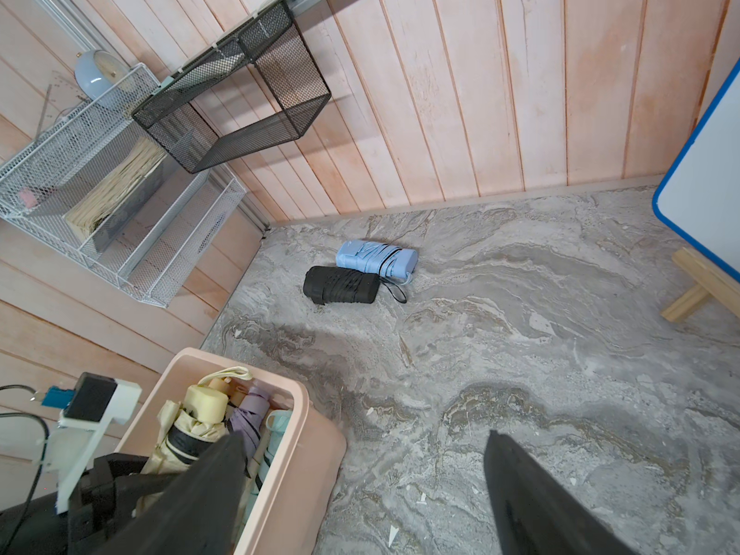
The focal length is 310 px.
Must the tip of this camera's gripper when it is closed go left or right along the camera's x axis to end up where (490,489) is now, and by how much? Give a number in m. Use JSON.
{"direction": "right", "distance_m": 0.037}

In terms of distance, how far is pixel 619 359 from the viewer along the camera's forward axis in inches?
13.70

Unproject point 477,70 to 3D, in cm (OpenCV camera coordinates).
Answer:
(15.5, -28.0, 44.7)

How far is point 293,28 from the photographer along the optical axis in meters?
0.49

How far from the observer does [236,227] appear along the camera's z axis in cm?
85.9

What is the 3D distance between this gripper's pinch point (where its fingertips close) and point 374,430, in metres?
0.37

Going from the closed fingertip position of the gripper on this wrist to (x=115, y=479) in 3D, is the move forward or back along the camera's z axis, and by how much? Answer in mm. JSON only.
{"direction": "forward", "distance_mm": 159}

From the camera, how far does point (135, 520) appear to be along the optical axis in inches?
2.47

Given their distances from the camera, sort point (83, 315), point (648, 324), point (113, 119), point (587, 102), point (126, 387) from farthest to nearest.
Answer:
point (83, 315)
point (113, 119)
point (587, 102)
point (648, 324)
point (126, 387)

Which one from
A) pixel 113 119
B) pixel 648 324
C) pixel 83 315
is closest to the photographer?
pixel 648 324

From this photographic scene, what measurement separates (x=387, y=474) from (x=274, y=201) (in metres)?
0.71

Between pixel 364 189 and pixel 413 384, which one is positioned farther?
pixel 364 189

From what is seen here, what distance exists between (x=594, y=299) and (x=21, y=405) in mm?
929

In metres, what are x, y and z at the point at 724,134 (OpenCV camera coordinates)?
(0.299, -0.112, 0.263)

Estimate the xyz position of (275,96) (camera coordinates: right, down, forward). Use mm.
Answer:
(-181, -324, 589)

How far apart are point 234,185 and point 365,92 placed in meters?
0.43

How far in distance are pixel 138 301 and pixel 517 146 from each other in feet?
2.66

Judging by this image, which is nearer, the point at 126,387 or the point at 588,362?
the point at 126,387

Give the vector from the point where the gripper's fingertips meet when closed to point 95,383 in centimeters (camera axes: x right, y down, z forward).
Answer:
(-23.4, 3.5, 16.7)

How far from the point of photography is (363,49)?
0.49m

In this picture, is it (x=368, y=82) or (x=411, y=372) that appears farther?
(x=368, y=82)

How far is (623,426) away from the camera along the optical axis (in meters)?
0.32

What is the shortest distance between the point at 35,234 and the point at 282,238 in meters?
0.46

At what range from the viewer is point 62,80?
1.942ft

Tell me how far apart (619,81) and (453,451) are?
47.9 cm

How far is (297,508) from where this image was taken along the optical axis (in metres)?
0.34

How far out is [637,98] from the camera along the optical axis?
1.314 feet
